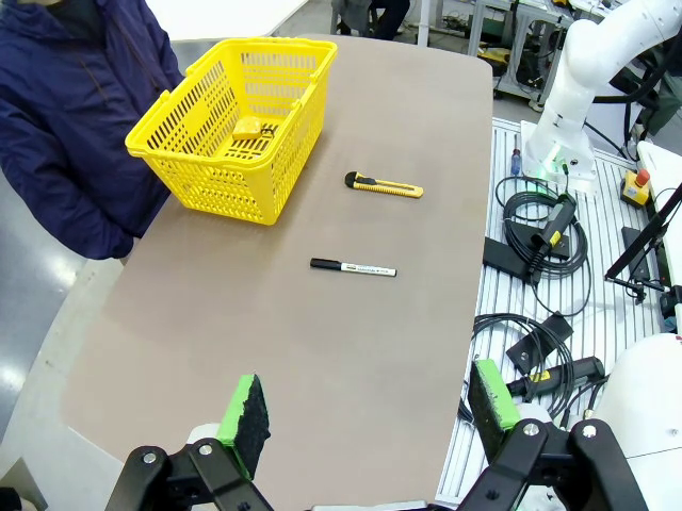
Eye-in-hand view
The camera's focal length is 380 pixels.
more distant of the surface at (x=28, y=425) / the surface at (x=342, y=184): the surface at (x=28, y=425)
camera-nearest of the surface at (x=34, y=99) and the surface at (x=545, y=81): the surface at (x=34, y=99)
d(the surface at (x=34, y=99), the surface at (x=545, y=81)): 258.7cm
the surface at (x=269, y=328) distance from lens: 56.4cm
